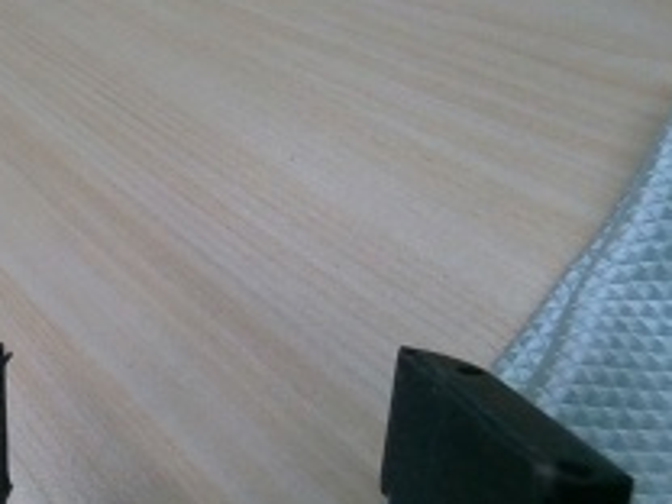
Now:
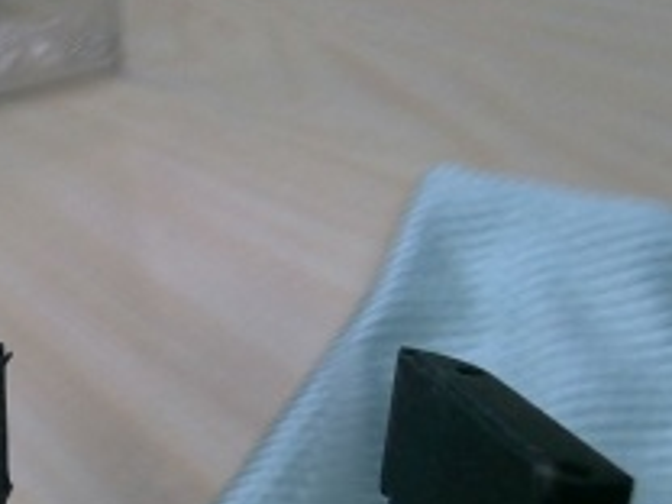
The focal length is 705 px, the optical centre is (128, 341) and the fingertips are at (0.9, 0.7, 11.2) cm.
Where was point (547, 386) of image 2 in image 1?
out of view
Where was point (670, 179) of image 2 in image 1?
out of view
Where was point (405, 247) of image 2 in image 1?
[667, 163]
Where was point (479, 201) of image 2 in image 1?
out of view
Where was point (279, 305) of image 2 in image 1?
[488, 233]
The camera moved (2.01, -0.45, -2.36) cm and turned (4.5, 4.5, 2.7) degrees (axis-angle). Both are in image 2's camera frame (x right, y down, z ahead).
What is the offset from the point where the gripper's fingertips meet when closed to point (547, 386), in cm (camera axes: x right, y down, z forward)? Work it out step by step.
Match in image 1: out of view, so can't triangulate
Depth ≈ 12.6 cm
Right of the camera = (x - centre x) × depth / focal length = (547 - 128) × 12.6 / 705 = 7.5 cm
Down from the camera = (y - centre y) × depth / focal length = (386 - 341) × 12.6 / 705 = 0.8 cm
From the fingertips = (right, down, depth) - fingertips = (7.5, 0.8, 12.6) - (0.9, 0.7, 11.2) = (6.6, 0.1, 1.4) cm
If I closed now, would that point be between the fingertips? no
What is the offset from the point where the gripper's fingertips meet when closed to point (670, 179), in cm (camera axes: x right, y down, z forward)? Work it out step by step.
Match in image 1: out of view, so can't triangulate
Depth ≈ 15.3 cm
Right of the camera ≈ 11.9 cm
Down from the camera ≈ -3.6 cm
From the fingertips = (right, down, depth) - fingertips = (11.9, -3.6, 15.3) - (0.9, 0.7, 11.2) = (11.0, -4.3, 4.1) cm
If I closed now, would that point be between the fingertips? no
